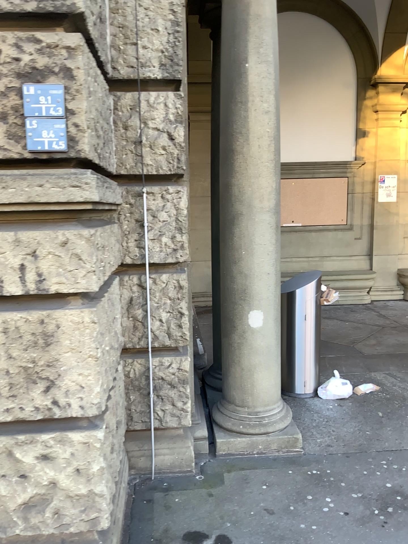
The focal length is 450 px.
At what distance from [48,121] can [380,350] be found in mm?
4182

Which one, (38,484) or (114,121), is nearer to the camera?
(38,484)

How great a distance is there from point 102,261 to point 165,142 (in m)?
1.03

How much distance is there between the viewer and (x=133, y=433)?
2.78m

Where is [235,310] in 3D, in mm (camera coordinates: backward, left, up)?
(-2984, -217, -292)

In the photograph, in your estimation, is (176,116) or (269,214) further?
(269,214)

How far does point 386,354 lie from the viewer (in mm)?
4641

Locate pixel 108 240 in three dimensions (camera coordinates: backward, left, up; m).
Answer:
(-1.86, 0.39, 0.11)

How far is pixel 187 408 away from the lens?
2.75 meters

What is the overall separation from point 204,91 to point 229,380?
228 centimetres

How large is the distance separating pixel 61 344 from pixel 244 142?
171 cm

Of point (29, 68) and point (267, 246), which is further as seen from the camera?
point (267, 246)

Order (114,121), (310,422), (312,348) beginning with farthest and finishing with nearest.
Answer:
(312,348) → (310,422) → (114,121)

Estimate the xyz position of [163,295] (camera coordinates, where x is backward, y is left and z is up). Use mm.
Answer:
(-2633, 230, -171)

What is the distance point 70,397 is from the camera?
5.91 feet

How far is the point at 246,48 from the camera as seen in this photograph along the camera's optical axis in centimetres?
274

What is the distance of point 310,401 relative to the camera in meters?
3.69

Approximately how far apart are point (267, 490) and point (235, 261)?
1.37 metres

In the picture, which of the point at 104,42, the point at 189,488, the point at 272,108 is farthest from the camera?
the point at 272,108

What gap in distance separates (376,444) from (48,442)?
220 centimetres

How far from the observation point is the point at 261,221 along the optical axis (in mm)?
2895

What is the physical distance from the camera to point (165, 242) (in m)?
2.61

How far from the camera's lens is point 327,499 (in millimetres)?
2500
